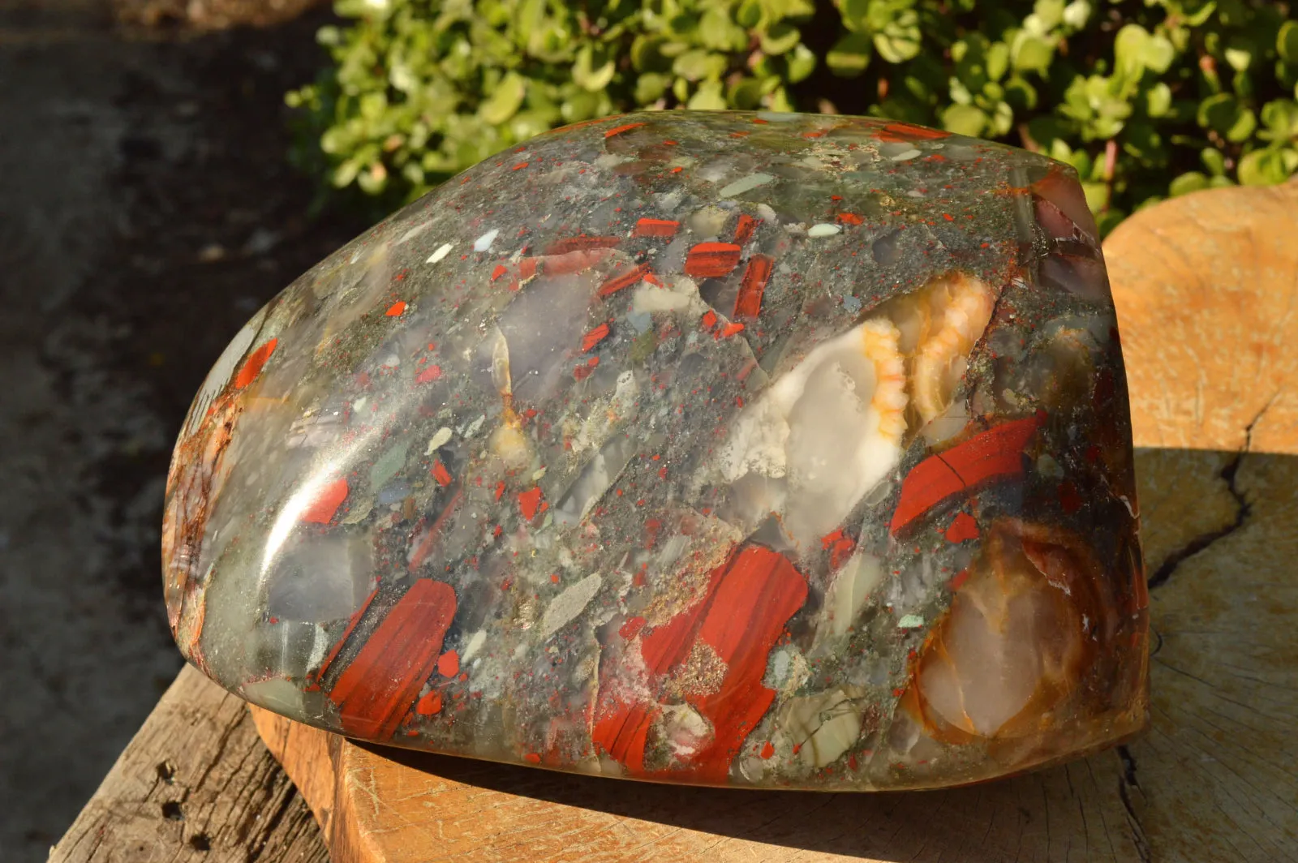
the polished bloodstone specimen depth (from camera)	33.6 centimeters
the polished bloodstone specimen length estimate	18.5 centimeters
